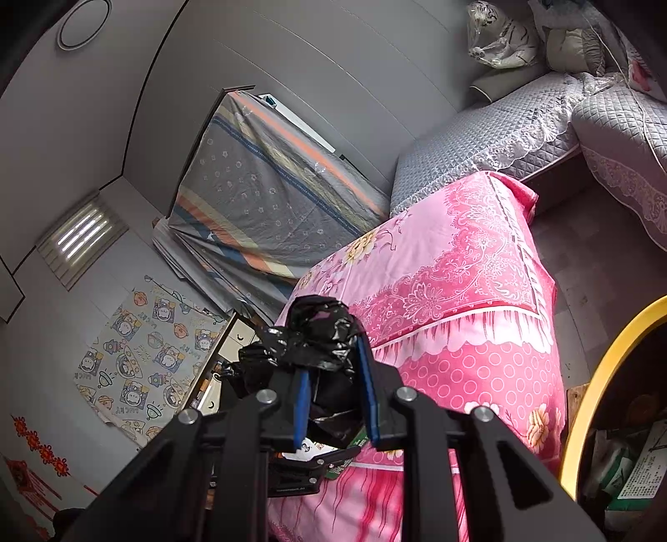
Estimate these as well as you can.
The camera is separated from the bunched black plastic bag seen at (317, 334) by 10.9 cm.
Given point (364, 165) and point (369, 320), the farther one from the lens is point (364, 165).
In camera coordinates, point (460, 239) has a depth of 37.5 cm.
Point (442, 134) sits 126.2 cm from the camera.
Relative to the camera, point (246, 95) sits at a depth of 126.0 cm.
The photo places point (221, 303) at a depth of 267.3 cm.
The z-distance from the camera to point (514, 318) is 24.4 cm.
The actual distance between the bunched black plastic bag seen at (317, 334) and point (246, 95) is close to 178.3 cm.
